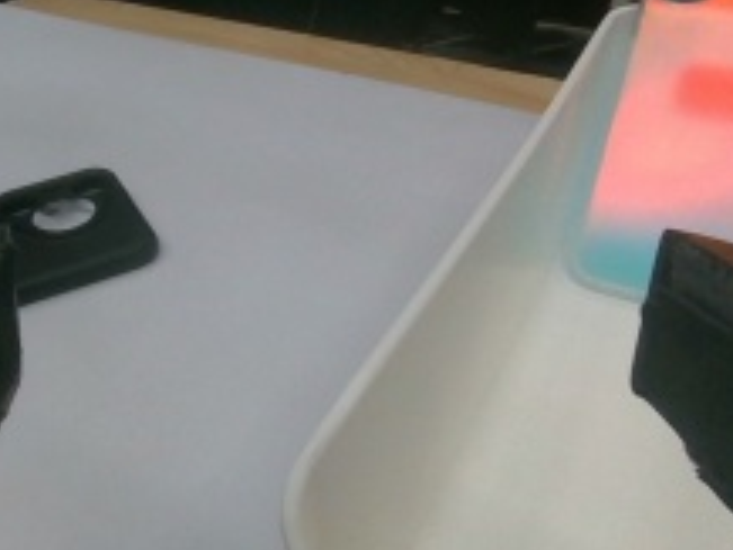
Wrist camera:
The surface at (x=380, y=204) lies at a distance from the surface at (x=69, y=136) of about 18.8 cm.
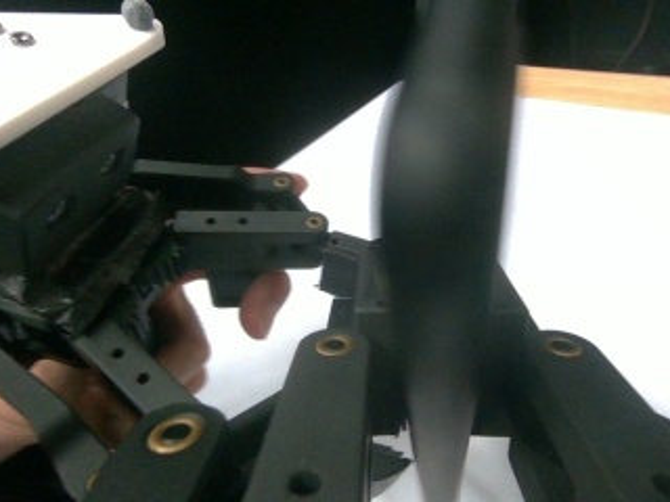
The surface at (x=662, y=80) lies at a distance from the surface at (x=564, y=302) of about 31.2 cm.
